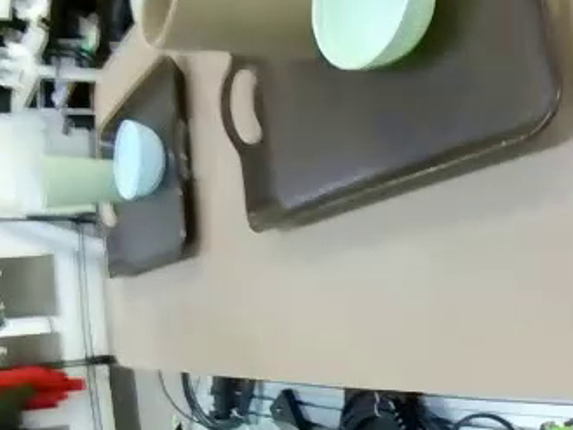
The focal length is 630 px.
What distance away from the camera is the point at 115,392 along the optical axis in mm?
4149

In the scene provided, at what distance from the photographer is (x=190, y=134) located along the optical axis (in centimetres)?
86.3

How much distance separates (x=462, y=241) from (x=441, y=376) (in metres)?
0.108

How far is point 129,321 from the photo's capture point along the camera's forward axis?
1.125 m

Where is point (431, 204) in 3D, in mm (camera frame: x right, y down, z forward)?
(110, -9, 473)

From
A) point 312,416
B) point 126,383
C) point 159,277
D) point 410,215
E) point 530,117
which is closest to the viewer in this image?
point 530,117

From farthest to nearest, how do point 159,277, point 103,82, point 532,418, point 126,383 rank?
point 126,383 > point 103,82 > point 159,277 > point 532,418

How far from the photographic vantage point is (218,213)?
2.584 ft

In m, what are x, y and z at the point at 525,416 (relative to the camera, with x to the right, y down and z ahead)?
(0.229, 0.195, 0.559)

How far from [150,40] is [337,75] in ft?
0.556

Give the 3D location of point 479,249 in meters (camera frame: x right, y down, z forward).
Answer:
(0.136, 0.024, 0.430)

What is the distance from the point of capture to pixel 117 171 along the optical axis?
95.3 cm

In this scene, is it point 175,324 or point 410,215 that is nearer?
point 410,215

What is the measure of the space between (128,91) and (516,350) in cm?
89.2

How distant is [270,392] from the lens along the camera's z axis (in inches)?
38.37

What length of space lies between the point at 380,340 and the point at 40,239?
13.118ft

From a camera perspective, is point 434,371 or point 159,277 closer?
point 434,371

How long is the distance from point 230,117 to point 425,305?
1.059ft

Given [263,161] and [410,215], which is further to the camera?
[263,161]

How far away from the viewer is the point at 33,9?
9.351 feet

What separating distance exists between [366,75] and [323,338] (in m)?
0.249

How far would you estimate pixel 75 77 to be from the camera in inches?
122.51

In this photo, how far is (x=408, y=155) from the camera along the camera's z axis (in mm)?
488
